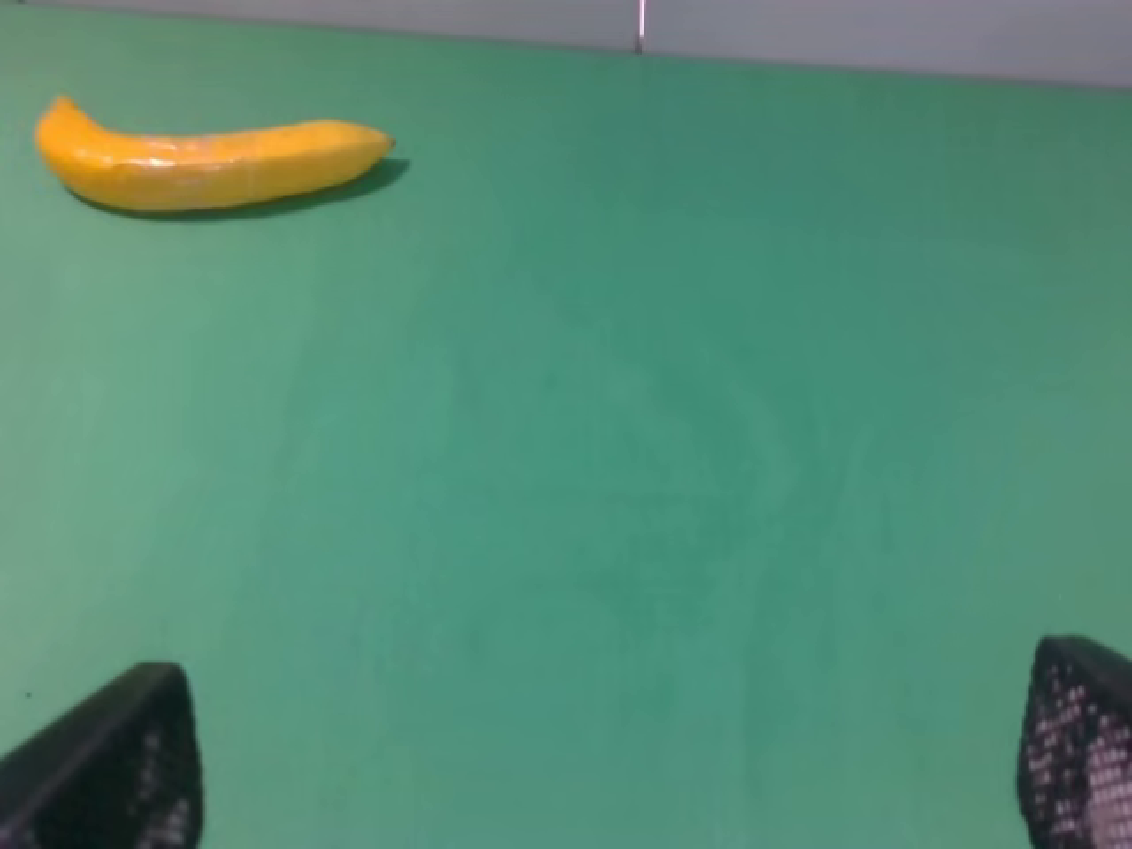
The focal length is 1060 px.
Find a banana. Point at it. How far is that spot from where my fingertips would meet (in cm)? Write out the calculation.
Where the fingertips would meet: pixel (603, 704), depth ≈ 12.0 cm
Banana: pixel (209, 160), depth ≈ 54.2 cm
Ahead = object depth - fingertip depth = 54.2 - 12.0 = 42.2 cm
Right of the fingertips ≈ -18.2 cm
Down from the fingertips ≈ -16.8 cm
Straight-line distance = √(ahead² + right² + down²) = √(42.2² + (-18.2)² + (-16.8)²) = 48.9 cm
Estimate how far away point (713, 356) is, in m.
0.489
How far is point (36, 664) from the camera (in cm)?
39.1
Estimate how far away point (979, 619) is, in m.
0.396
